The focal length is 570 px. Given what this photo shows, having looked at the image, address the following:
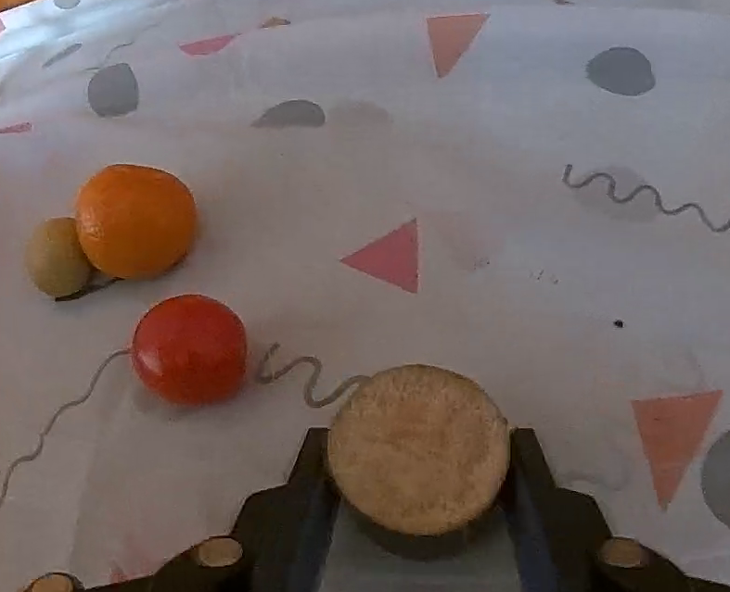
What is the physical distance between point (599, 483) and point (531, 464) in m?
0.029

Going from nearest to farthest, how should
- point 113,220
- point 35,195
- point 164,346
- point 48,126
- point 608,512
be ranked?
1. point 608,512
2. point 164,346
3. point 113,220
4. point 35,195
5. point 48,126

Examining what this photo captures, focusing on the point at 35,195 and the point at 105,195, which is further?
the point at 35,195

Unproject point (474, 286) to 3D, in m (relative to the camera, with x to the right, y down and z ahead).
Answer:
(0.030, -0.003, 0.157)

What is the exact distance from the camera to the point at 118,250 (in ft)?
0.531

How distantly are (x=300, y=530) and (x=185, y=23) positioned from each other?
0.303m

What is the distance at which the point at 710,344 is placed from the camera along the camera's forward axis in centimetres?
13.1

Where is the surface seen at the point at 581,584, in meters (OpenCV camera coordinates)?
(0.030, 0.041, 0.070)

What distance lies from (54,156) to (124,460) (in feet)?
0.539

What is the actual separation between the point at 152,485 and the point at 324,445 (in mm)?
53

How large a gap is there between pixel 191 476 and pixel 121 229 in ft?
0.249

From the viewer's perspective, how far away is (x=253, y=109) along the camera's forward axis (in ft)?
0.746

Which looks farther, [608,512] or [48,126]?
[48,126]

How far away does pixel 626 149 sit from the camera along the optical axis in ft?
0.600

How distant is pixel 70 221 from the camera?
0.568 ft

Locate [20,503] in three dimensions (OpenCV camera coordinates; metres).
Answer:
(-0.096, 0.056, 0.129)

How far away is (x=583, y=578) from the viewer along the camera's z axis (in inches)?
2.78

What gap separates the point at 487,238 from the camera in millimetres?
167

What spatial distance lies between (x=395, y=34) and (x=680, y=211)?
131mm

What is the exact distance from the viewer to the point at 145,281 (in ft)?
0.579

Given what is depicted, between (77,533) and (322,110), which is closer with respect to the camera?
(77,533)

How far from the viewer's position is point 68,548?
0.394ft

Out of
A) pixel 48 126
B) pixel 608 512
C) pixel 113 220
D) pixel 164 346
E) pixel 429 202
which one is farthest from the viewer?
pixel 48 126
